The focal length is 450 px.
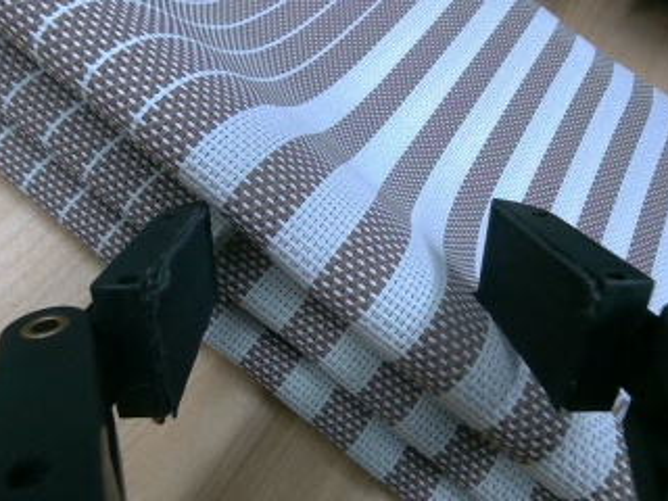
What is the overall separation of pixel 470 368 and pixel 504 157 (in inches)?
4.18

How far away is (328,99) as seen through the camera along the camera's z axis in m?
0.165

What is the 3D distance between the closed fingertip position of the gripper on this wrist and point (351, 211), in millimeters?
6

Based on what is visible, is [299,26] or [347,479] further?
[299,26]

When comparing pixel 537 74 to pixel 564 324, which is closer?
pixel 564 324

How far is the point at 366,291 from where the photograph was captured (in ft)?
0.327

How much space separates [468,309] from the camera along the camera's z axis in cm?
9.7

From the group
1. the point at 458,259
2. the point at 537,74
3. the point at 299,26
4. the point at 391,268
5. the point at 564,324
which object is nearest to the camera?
the point at 564,324

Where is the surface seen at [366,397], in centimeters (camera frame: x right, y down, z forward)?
(0.8, 3.6, 11.0)

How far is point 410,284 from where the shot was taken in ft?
0.334

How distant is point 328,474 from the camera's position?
12.1 cm

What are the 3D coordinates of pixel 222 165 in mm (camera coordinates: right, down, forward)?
(-24, -18, 98)

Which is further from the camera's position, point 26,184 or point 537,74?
point 537,74

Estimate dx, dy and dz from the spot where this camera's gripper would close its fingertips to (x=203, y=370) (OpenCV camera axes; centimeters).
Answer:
(-3.7, 3.7, 1.3)

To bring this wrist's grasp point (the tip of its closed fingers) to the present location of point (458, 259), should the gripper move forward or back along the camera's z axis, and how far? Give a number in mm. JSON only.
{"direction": "forward", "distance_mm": 37}

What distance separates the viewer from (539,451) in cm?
10.0

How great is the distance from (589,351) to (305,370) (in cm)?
6.5

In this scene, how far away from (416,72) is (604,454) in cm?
14.7

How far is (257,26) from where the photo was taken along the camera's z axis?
171 mm

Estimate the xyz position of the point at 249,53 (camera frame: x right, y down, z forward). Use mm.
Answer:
(-31, -72, 163)

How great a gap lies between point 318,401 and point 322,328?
2.1 cm

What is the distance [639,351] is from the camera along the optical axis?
0.233 feet

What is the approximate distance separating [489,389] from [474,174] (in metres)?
0.093

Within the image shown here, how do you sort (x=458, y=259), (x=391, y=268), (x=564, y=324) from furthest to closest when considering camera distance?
(x=458, y=259), (x=391, y=268), (x=564, y=324)

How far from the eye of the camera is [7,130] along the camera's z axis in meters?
0.117

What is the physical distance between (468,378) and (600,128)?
0.159 meters

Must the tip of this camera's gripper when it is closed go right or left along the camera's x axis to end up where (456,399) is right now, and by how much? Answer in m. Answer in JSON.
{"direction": "right", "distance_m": 0.025}
